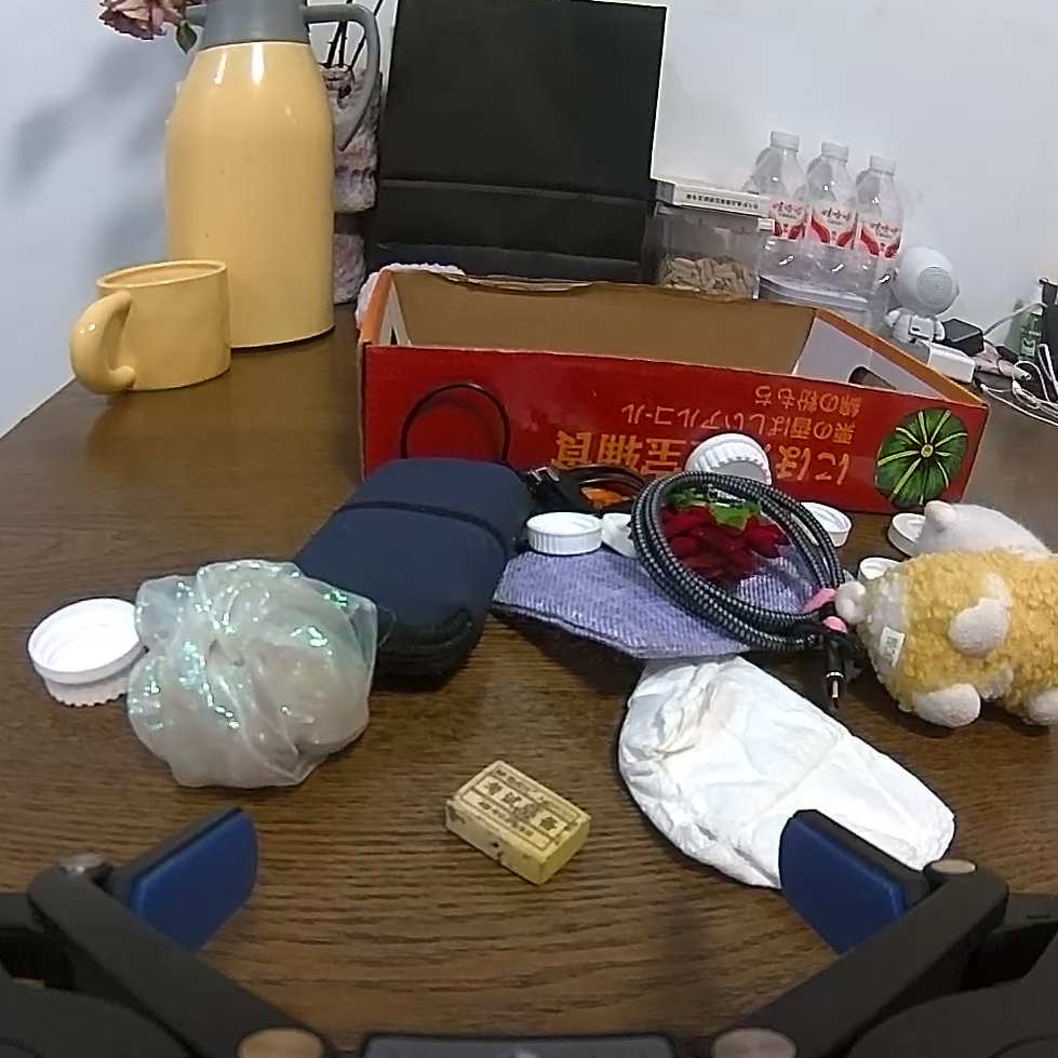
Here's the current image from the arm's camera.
Question: If this photo were flipped left-to-right, would the yellow thermos be to the left or right of the navy pouch?
A) left
B) right
Answer: B)

Question: From the camera, which is not to the left of the other, the yellow thermos or the navy pouch?
A) the navy pouch
B) the yellow thermos
Answer: A)

Question: Would the crumpled white bag at (768, 765) be in the half of this photo touching the neighbouring image if the neighbour went on the left?
A) no
B) yes
Answer: A)

